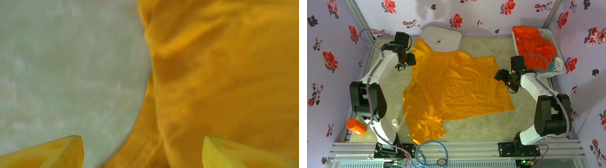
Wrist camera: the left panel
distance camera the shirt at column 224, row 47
roughly 7.5 inches
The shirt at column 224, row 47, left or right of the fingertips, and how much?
right 2.9 inches
